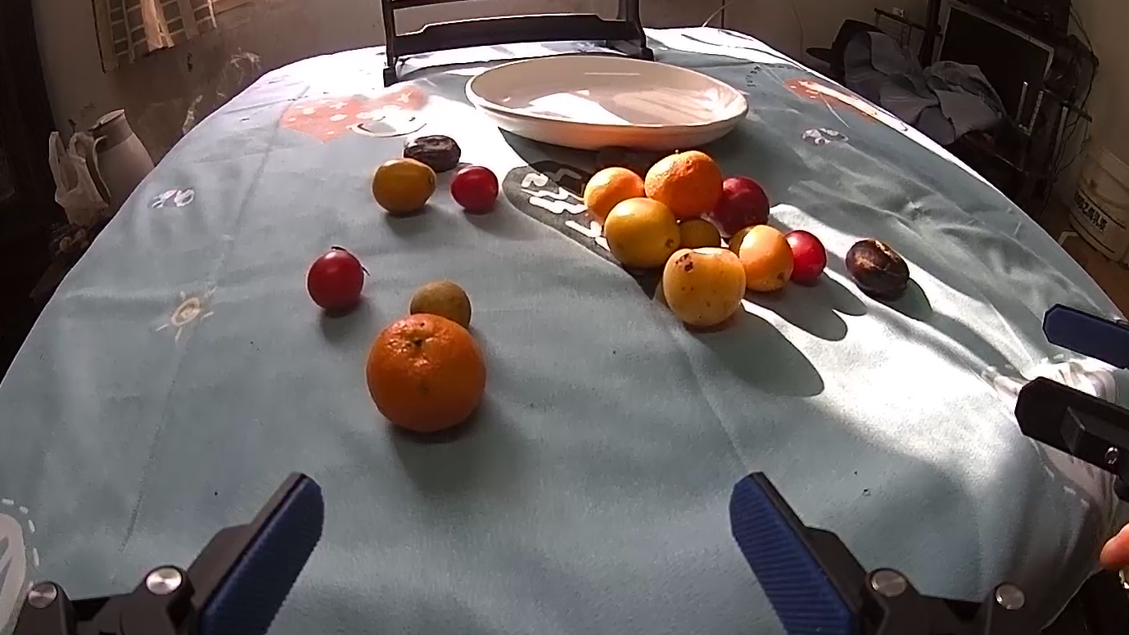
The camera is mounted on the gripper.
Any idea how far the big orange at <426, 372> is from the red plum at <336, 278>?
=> 9.8 cm.
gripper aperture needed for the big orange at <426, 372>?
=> 4.4 cm.
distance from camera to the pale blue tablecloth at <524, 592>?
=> 14.0 cm.
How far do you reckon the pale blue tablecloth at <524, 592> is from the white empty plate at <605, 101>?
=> 45.2 cm.
